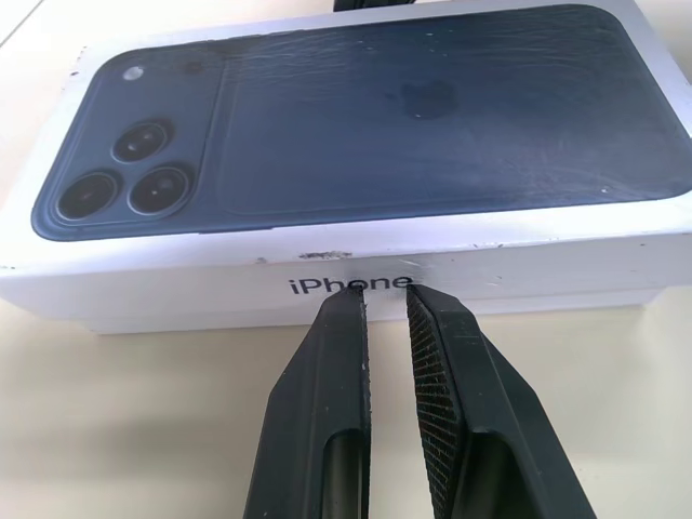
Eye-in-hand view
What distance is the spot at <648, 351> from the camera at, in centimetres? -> About 11.8 centimetres.
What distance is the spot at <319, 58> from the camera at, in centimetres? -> About 12.2 centimetres.
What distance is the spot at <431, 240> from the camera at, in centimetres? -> About 9.0 centimetres.
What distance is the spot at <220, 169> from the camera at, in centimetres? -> About 10.3 centimetres.
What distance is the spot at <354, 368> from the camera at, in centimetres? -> About 6.7 centimetres.
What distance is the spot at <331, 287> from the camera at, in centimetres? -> About 10.0 centimetres.
